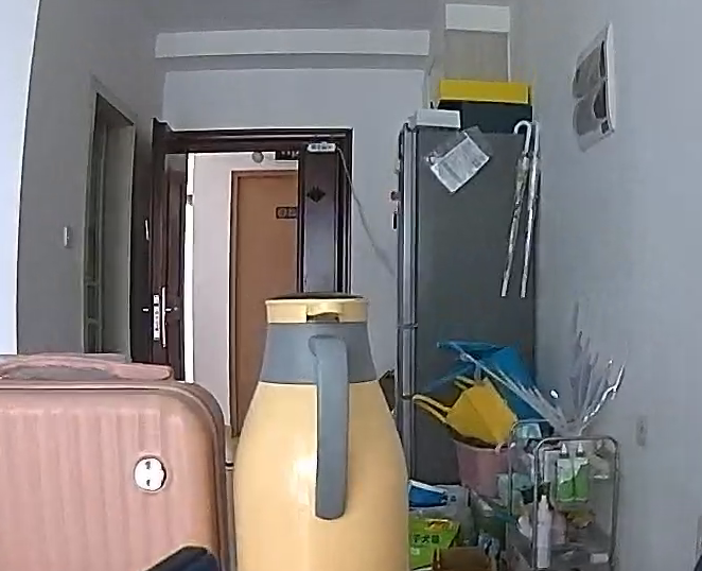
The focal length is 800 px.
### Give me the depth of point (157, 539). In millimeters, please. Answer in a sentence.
Point (157, 539) has a depth from the camera of 594 millimeters.

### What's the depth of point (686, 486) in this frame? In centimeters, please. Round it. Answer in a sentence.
Point (686, 486) lies at roughly 171 centimeters from the camera.

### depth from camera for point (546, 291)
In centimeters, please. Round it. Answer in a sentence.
In camera coordinates, point (546, 291) has a depth of 309 centimeters.

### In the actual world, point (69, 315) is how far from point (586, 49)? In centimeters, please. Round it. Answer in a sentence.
The distance separating point (69, 315) and point (586, 49) is roughly 236 centimeters.

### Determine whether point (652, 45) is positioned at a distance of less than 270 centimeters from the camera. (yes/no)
Yes

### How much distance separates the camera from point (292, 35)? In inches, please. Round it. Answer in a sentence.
The distance between the lens and point (292, 35) is 182 inches.

